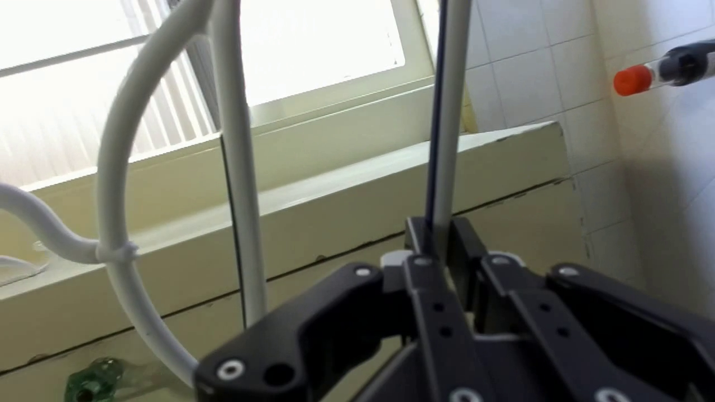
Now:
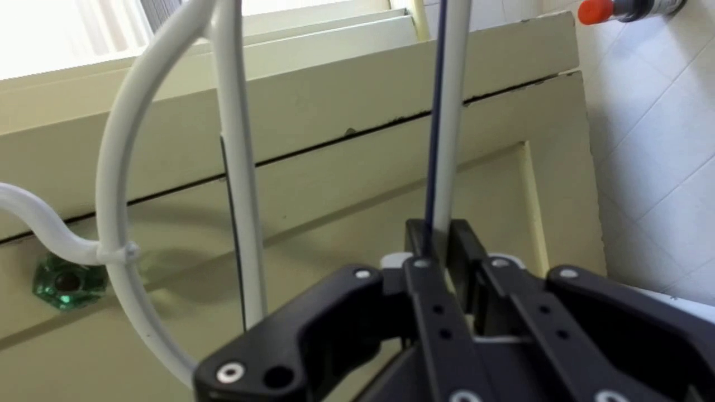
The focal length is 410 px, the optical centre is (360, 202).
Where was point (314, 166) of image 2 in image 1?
[290, 287]
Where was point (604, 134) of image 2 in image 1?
[674, 191]
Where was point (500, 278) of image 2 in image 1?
on the gripper
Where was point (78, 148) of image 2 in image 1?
[108, 285]
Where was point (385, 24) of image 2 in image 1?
[420, 94]
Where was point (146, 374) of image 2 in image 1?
out of view
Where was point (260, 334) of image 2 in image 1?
on the gripper
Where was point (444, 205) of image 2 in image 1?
moved
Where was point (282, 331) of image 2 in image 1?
on the gripper
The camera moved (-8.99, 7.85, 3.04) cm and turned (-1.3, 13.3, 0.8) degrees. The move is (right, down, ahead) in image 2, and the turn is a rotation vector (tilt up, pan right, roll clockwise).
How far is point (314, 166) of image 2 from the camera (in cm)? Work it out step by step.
Match in image 1: (290, 287)
Lens distortion: small
With the camera's turn undone = (290, 287) rotated by (1.3, -13.3, -0.8) degrees = (188, 285)
Shift in x = 188 - 314 = -126 px
Pixels from centre = 188 - 360 = -172 px
Depth = (focal length · move right - pixels from centre · move ahead) / shift = (410 · (-8.99) - (-172) · 3.04) / (-126) = (-3685.9 - (-522.88)) / (-126) = -3163.02 / (-126) = 25.1 cm
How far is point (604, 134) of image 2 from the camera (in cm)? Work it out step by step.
Match in image 1: (674, 191)
Lens distortion: small
With the camera's turn undone = (674, 191) rotated by (1.3, -13.3, -0.8) degrees = (544, 180)
Shift in x = 544 - 604 = -60 px
Pixels from centre = 544 - 360 = 184 px
Depth = (focal length · move right - pixels from centre · move ahead) / shift = (410 · (-8.99) - 184 · 3.04) / (-60) = (-3685.9 - 559.36) / (-60) = -4245.26 / (-60) = 70.8 cm
